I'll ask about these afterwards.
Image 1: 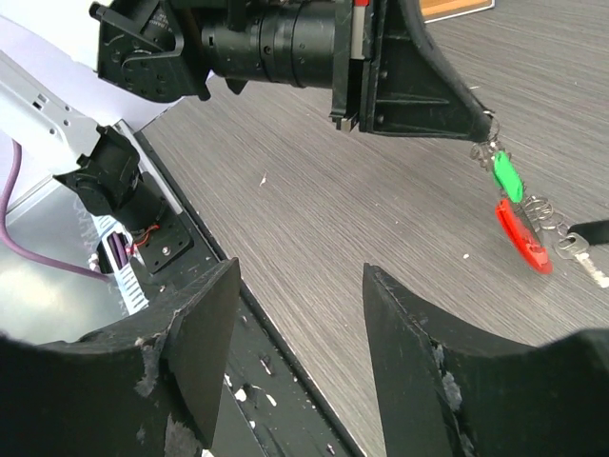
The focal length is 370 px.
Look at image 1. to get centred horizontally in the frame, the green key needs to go left.
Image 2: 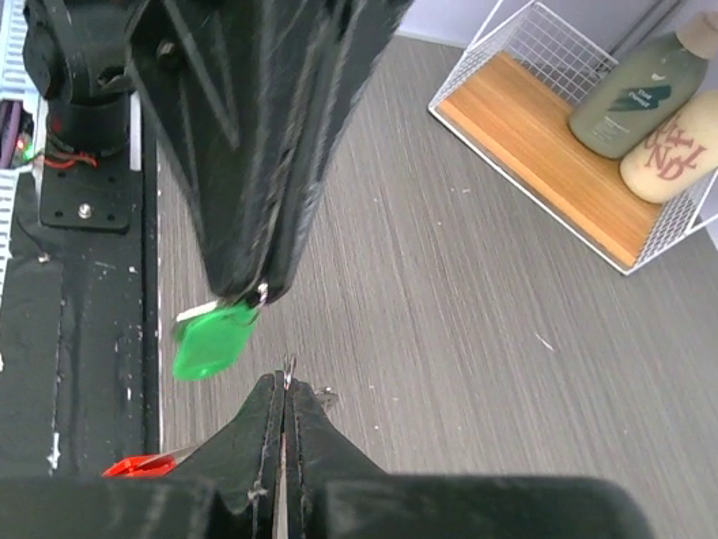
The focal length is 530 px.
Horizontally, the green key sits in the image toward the left.
